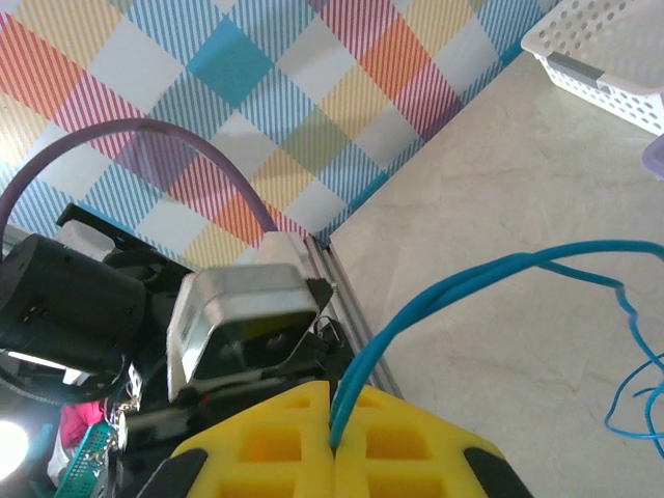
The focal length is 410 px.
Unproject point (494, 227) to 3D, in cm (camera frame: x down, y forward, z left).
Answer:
(-2.8, 49.1, -20.2)

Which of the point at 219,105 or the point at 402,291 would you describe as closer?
the point at 402,291

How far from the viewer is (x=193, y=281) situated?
0.468 ft

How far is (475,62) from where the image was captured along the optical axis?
659 millimetres

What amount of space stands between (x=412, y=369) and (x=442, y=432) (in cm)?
42.7

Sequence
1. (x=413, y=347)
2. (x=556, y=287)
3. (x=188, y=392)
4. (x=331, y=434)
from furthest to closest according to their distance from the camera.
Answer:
(x=413, y=347) > (x=556, y=287) > (x=188, y=392) > (x=331, y=434)

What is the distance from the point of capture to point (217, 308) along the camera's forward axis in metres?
0.133

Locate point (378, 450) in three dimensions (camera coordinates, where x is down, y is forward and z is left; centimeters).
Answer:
(3.6, 7.2, -0.9)

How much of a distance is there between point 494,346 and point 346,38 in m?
0.459

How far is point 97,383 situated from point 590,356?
0.383 metres

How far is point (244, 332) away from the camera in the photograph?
14.2cm

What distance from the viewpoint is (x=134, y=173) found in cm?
61.3

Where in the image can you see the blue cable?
(446, 288)

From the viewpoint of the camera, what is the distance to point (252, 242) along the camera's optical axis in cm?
74.2

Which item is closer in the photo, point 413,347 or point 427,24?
point 413,347

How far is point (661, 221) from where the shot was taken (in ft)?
1.213

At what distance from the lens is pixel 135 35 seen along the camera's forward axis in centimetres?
51.4

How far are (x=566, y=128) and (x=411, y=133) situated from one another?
10.34 inches
